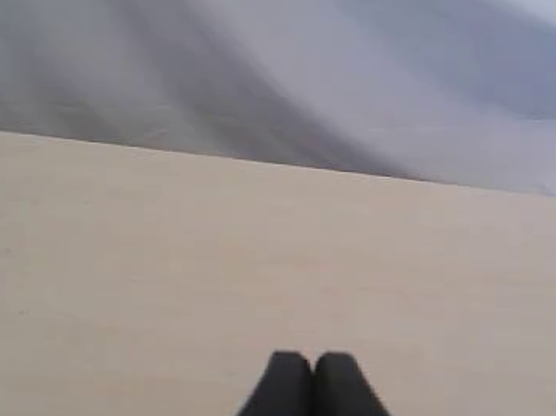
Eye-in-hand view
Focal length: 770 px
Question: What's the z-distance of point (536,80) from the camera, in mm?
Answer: I'd say 928 millimeters.

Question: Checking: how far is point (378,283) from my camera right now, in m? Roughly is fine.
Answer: The camera is 0.55 meters from point (378,283).

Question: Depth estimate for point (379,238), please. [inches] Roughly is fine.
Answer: Roughly 24 inches from the viewpoint.

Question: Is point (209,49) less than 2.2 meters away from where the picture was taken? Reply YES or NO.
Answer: YES.

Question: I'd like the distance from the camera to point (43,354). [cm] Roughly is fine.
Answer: Roughly 44 centimeters from the viewpoint.

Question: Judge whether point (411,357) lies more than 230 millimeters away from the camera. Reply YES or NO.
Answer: YES.

